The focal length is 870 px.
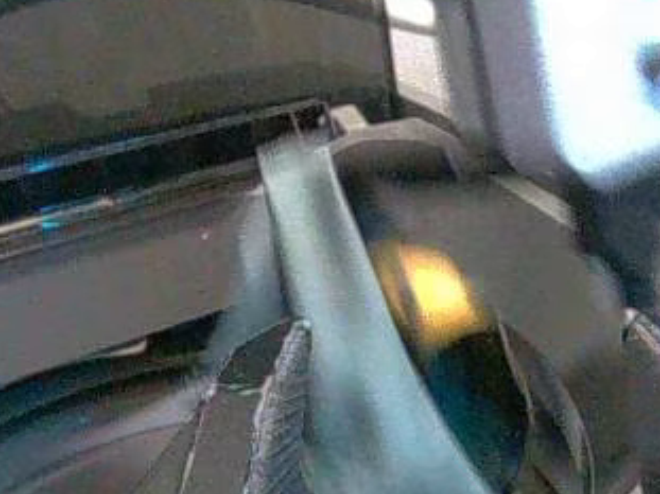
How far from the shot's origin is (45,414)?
0.471 metres

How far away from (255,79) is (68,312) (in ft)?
0.513

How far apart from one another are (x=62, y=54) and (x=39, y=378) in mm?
167

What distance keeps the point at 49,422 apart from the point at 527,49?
0.401 m

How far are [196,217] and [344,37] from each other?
0.429 ft

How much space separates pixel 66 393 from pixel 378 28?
0.855ft

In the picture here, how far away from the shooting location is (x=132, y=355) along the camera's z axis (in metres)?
0.475

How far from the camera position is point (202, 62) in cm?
45.7

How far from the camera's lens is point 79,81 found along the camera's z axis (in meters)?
0.435

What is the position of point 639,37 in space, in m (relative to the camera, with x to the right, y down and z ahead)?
(0.054, -0.037, 0.150)

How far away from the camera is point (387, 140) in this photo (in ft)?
1.443

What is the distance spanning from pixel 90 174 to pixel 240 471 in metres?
0.363

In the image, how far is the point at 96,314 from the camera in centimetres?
43.7

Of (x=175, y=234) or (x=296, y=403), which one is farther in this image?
(x=175, y=234)

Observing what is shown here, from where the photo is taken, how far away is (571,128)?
142 millimetres

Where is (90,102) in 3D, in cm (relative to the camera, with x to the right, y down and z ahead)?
(-12.1, -7.3, 44.2)

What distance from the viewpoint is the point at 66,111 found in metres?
0.439

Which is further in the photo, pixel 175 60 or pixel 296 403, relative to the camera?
pixel 175 60

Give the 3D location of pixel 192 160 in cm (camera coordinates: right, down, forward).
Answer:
(-6.9, -4.3, 43.7)

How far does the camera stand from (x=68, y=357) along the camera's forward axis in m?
0.443
